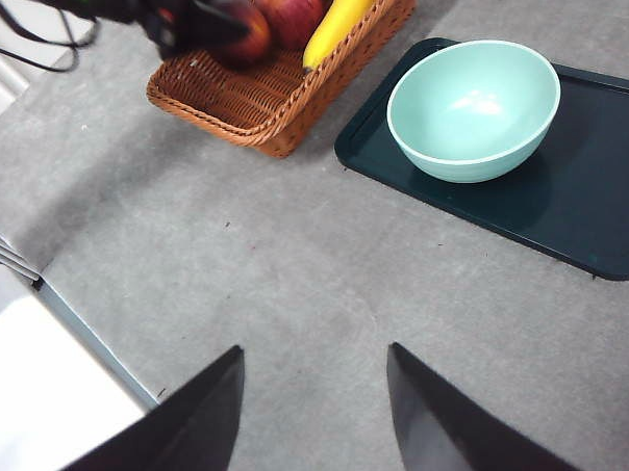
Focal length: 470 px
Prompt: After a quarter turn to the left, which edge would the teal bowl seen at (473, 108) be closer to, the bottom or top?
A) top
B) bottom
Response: A

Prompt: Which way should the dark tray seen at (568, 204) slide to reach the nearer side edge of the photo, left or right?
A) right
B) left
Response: A

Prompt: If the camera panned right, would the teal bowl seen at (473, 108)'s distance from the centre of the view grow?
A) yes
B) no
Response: B

